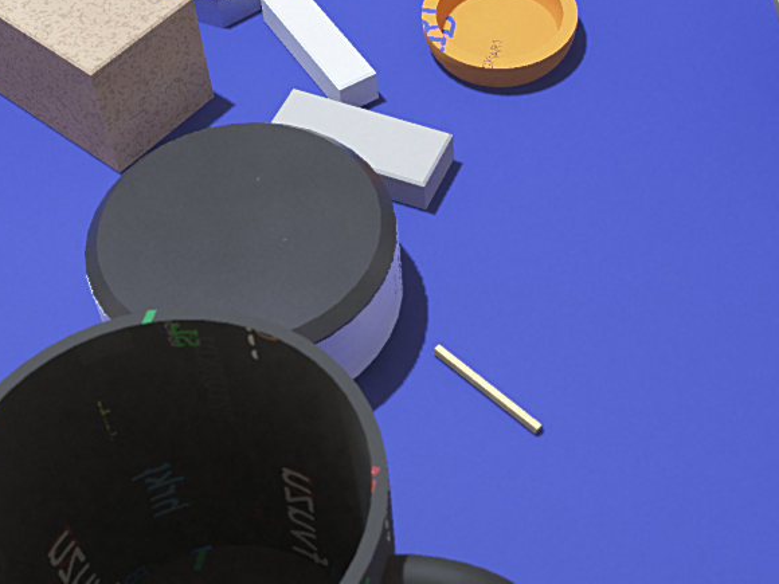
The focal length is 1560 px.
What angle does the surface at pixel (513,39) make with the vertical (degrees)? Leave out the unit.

90

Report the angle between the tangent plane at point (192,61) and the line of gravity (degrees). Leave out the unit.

0

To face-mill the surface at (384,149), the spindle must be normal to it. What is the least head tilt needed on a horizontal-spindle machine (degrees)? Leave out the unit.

90

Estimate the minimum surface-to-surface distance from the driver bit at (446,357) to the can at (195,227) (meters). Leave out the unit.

0.013

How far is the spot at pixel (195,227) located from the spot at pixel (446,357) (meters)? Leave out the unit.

0.078

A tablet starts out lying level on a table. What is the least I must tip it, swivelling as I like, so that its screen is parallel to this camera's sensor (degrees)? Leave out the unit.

37

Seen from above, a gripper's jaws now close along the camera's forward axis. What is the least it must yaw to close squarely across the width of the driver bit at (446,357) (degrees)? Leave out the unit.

46

